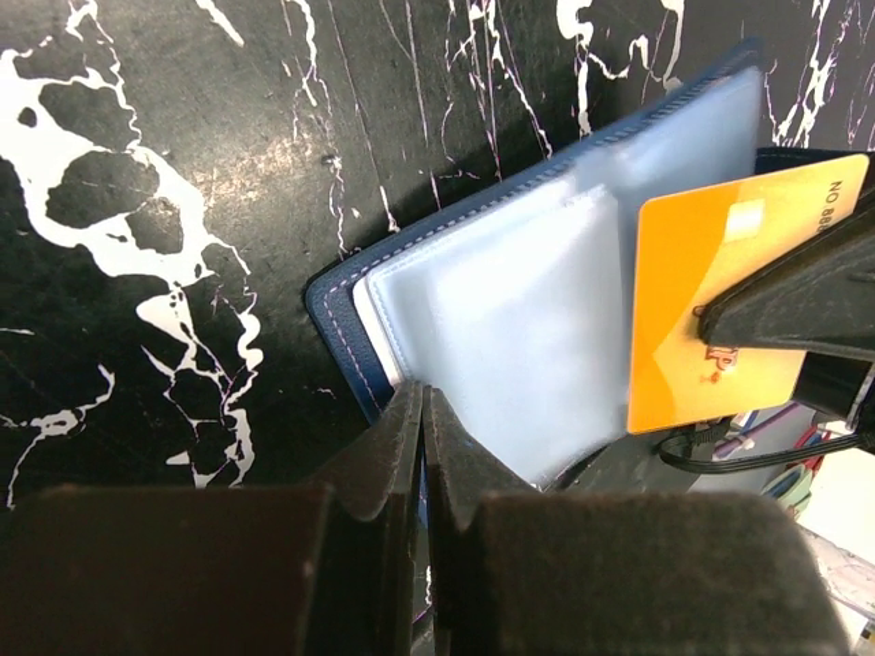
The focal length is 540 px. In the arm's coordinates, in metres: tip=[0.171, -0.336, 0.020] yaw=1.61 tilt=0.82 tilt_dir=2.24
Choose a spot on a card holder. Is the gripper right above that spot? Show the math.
Card holder: pixel (499, 294)
Spot straight below the gripper: (406, 388)
Gap right in the image ≈ 0.016 m
Gap up in the image ≈ 0.029 m
Image right, in the arm's axes = (cos(yaw), sin(yaw)) = (cos(1.61), sin(1.61)) = (-0.039, 0.999)
Image up, in the arm's axes = (-sin(yaw), cos(yaw)) = (-0.999, -0.039)
Move = gap right × image right + gap up × image up = 0.016 × (-0.039, 0.999) + 0.029 × (-0.999, -0.039) = (-0.030, 0.015) m
Target = tip + move = (0.171, -0.336) + (-0.030, 0.015) = (0.141, -0.321) m
Length of the move = √((-0.030)² + 0.015²) = 0.034 m
Lined up (within 0.02 m)? 0.034 ≥ 0.02, so no
